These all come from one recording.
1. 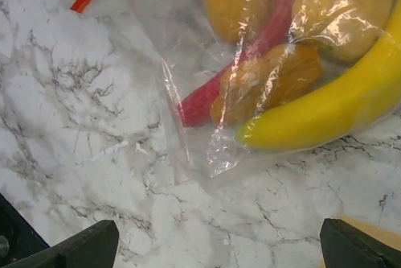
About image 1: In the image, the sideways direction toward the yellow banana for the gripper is right.
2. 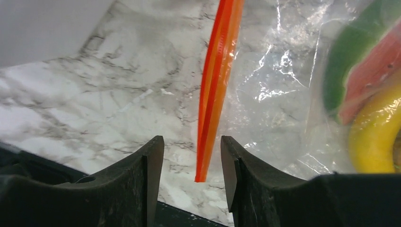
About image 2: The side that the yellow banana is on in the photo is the right.
